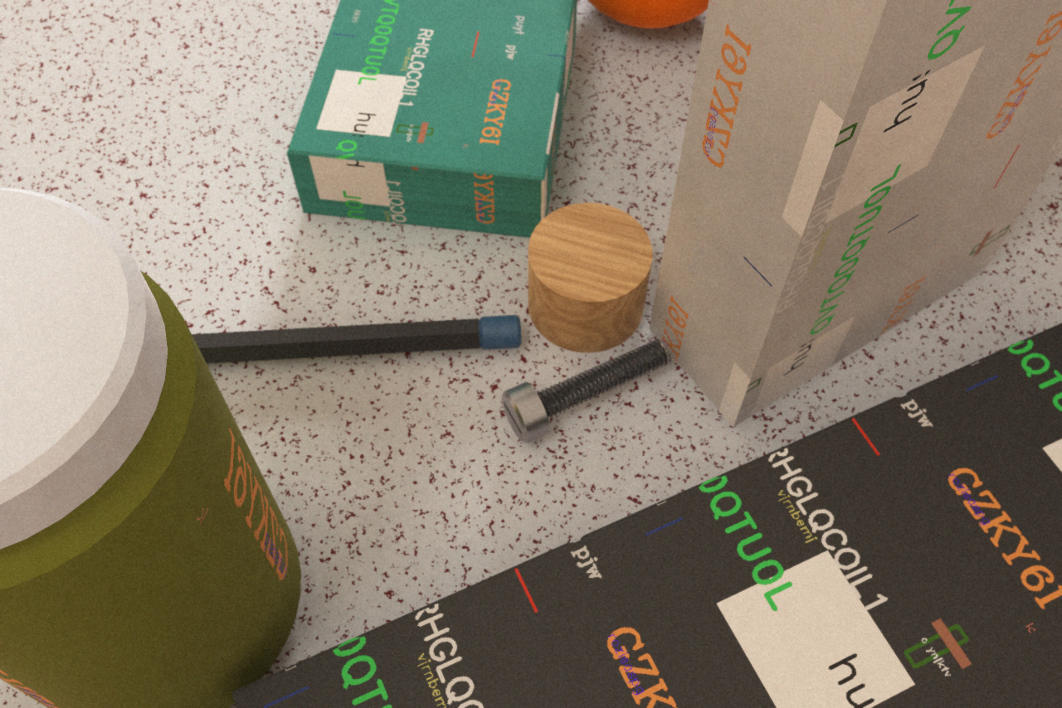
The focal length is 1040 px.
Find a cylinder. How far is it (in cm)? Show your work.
Pixel: (587, 277)
Opposite edges: (589, 203), (589, 352)
Size in pixels = 352 − 203 = 149 px
True size ≈ 4.2 cm
Depth = focal length × true size / size in pixels = 1040 × 4.2 / 149 = 29.3 cm
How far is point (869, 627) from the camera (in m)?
0.227
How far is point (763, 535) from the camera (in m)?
0.239
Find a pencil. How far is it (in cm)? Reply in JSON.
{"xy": [361, 339], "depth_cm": 28.8}
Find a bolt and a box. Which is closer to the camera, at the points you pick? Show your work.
Bolt: pixel (577, 390), depth ≈ 27.8 cm
Box: pixel (437, 113), depth ≈ 30.7 cm
Depths: 27.8 < 30.7
Closer to the camera: bolt
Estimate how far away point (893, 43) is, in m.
0.174
